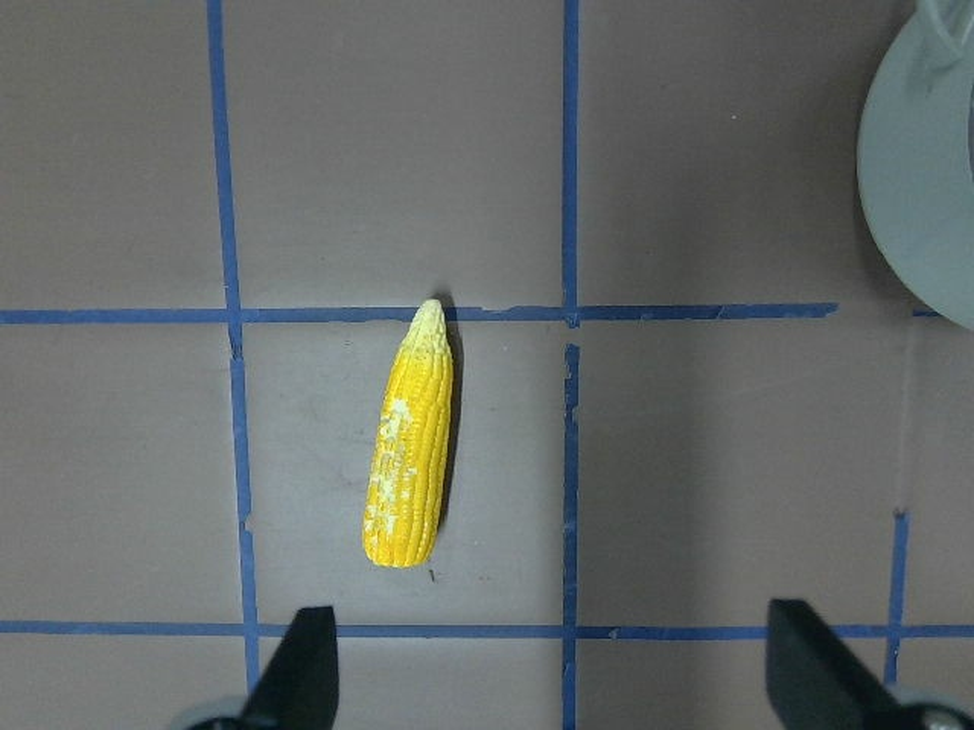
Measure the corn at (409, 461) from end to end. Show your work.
Physical span ≈ 18.1 cm
Endpoints: (394, 565), (433, 301)
Span in the image = √((433 - 394)² + (565 - 301)²) = 267 px
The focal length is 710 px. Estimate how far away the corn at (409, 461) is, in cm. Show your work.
Distance = focal length × physical span / span in the image = 710 × 18.1 / 267 = 48.1 cm
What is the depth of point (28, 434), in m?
0.517
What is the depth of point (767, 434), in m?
0.502
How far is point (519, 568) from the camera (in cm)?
52.2
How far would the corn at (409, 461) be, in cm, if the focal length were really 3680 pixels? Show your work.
Distance = focal length × physical span / span in the image = 3680 × 18.1 / 267 = 249.5 cm
